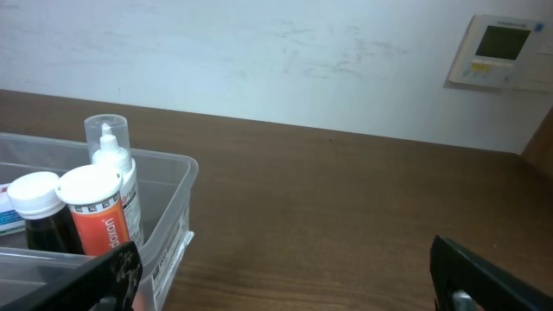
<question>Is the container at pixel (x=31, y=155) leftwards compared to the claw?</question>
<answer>Yep.</answer>
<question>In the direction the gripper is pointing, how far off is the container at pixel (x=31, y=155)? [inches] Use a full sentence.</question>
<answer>The approach depth from the fingertips to the container at pixel (x=31, y=155) is about 7.0 inches.</answer>
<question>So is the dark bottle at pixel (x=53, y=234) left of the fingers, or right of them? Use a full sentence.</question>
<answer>The dark bottle at pixel (x=53, y=234) is positioned to the gripper's left.</answer>
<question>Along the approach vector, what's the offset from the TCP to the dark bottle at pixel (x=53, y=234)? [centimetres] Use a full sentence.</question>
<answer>Along where the gripper points, the separation between its tips and the dark bottle at pixel (x=53, y=234) is 7.9 centimetres.</answer>
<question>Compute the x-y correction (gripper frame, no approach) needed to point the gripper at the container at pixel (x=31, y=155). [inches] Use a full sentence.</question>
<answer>The in-plane displacement from the gripper axis to the container at pixel (x=31, y=155) amounts to 9.6 inches left and 1.8 inches down.</answer>
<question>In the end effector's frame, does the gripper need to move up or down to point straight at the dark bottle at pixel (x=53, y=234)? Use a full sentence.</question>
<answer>For pointing at the dark bottle at pixel (x=53, y=234), the required vertical shift in gripper coordinates is down.</answer>
